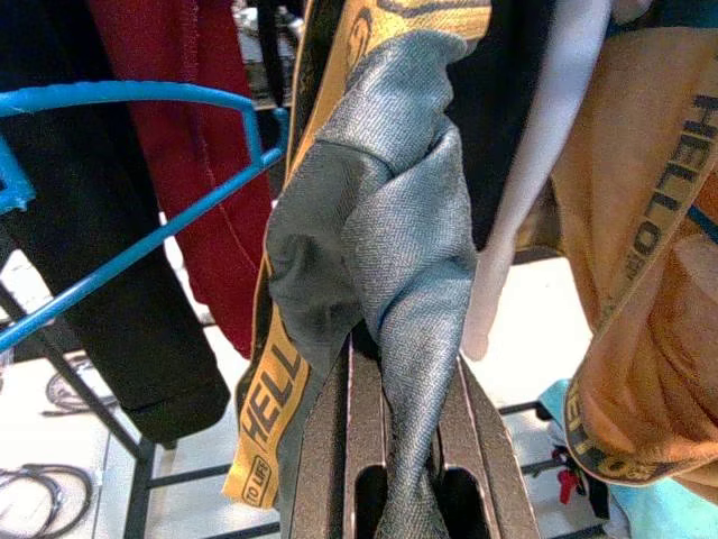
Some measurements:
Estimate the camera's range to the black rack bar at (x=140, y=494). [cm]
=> 78 cm
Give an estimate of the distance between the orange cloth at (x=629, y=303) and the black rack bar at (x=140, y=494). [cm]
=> 83 cm
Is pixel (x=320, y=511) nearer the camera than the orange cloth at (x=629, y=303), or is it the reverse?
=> pixel (x=320, y=511)
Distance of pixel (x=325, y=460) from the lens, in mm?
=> 68 mm
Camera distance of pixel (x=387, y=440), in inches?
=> 3 in
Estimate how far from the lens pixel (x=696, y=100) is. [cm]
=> 23 cm
